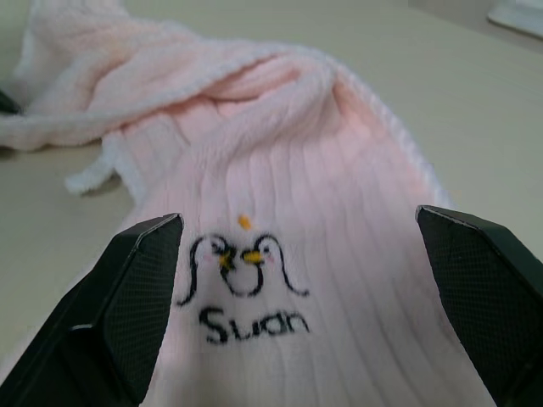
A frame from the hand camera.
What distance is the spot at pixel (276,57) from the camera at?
21 centimeters
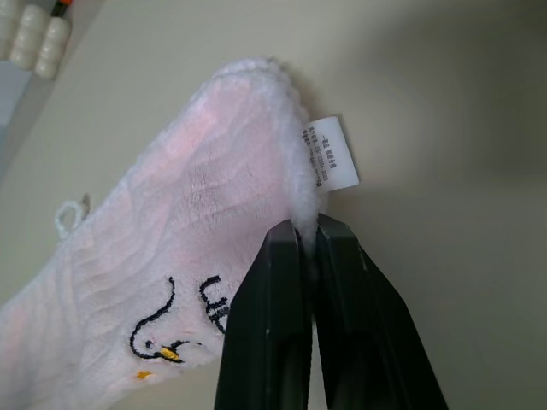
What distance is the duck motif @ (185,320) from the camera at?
12 centimeters
